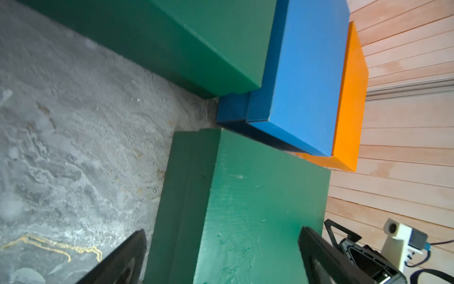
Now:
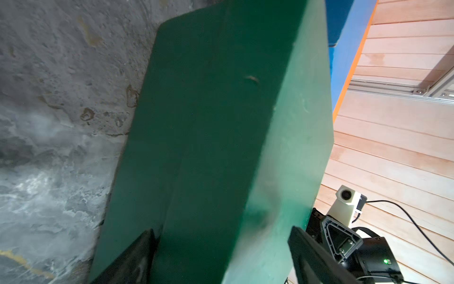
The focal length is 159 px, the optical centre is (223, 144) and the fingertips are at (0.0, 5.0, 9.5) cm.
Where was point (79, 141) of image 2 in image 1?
[136, 205]
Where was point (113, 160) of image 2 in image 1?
[154, 212]
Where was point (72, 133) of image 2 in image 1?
[133, 201]
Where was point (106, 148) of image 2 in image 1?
[149, 206]
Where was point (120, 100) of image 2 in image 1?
[154, 178]
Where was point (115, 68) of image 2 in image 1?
[150, 164]
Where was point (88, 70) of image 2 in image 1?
[138, 169]
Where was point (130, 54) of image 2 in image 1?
[157, 154]
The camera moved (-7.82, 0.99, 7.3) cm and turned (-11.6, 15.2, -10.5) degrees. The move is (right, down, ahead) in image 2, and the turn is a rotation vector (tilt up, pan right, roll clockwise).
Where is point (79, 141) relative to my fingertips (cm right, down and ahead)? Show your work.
Same point in image 1: (136, 205)
Lens distortion: small, but non-square pixels can throw off triangulation
Depth by eye ≈ 11.1 cm
Right of the camera = (x − centre x) × depth / focal length = (79 − 223) × 11.1 / 159 = -10.1 cm
Down from the camera = (y − centre y) × depth / focal length = (141 − 144) × 11.1 / 159 = -0.2 cm
Offset = (right, down, depth) − fingertips = (-10.1, -0.2, 11.1) − (0.0, 5.0, 9.5) = (-10.1, -5.2, 1.6) cm
Is that point where the fingertips would close? no
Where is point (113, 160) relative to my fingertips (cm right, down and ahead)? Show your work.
Same point in image 1: (154, 212)
Lens distortion: small
Corrected for the turn = (154, 212) rotated by (11.6, -15.2, 10.5) degrees = (92, 166)
Disparity in x = 92 − 113 = -21 px
Pixels from centre = 92 − 223 = -131 px
Depth = (focal length × move right − pixels from centre × move ahead) / disparity = (159 × (-7.82) − (-131) × 7.3) / (-21) = (-1243.38 − (-956.3)) / (-21) = -287.08 / (-21) = 13.7 cm
Right of the camera ≈ -9.4 cm
Down from the camera ≈ 1.2 cm
Offset = (right, down, depth) − fingertips = (-9.4, 1.2, 13.7) − (0.0, 5.0, 9.5) = (-9.4, -3.8, 4.2) cm
Is that point where the fingertips would close? no
